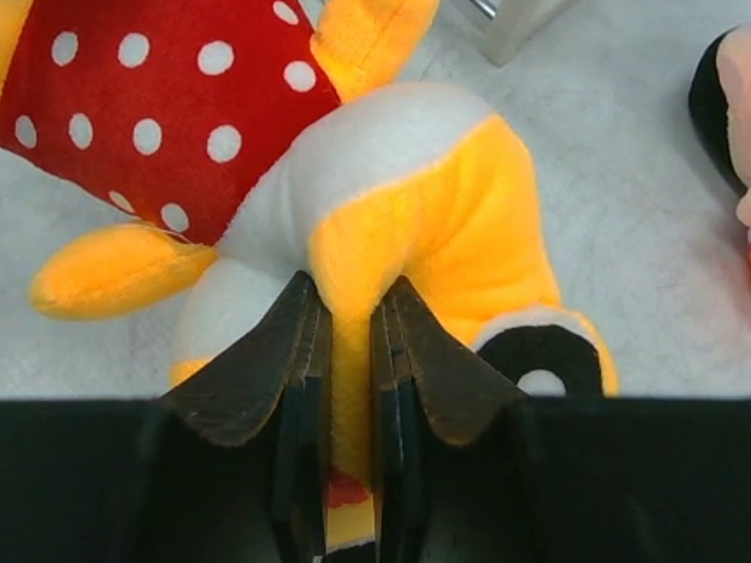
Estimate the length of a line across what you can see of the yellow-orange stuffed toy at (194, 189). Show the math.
True span: about 11.7 cm
Edge pixels: (33, 303), (427, 27)
Span in the image = sqrt((427 - 33)^2 + (303 - 27)^2) = 481 px
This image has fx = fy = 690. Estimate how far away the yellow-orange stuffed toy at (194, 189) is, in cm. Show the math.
Depth = focal length * true span / span in the image = 690 * 11.7 / 481 = 16.8 cm
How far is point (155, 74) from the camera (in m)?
0.15
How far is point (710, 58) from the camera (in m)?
0.40
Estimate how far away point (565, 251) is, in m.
0.39
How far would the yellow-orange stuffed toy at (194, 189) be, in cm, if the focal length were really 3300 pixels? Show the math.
Depth = focal length * true span / span in the image = 3300 * 11.7 / 481 = 80.3 cm
